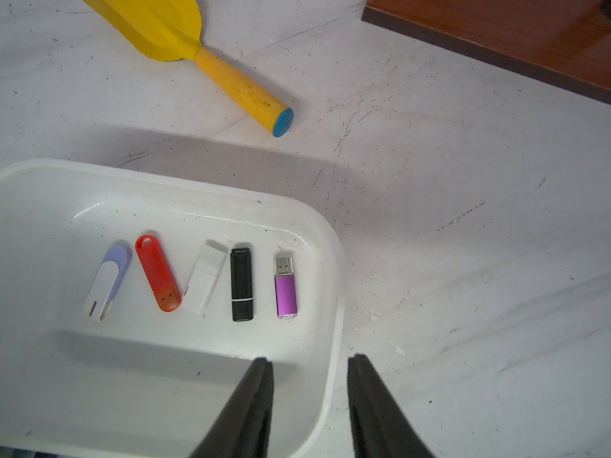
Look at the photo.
- Along the approach direction, how far is the glossy black flash drive near (240, 263) past the fingertips?
- 12.1 cm
- aim check on the lavender flash drive near (283, 263), tolerance 3 cm
Answer yes or no.
- No
- How much up or down, in tool terms, separates the jaws' aim from the yellow scoop?
- 13.6 cm up
- What lateral offset do the fingertips have to make up to be aligned with the yellow scoop?
- 13.9 cm left
- Which direction and how far sideways to align the fingertips with the glossy black flash drive near (240, 263)?
- 6.0 cm left
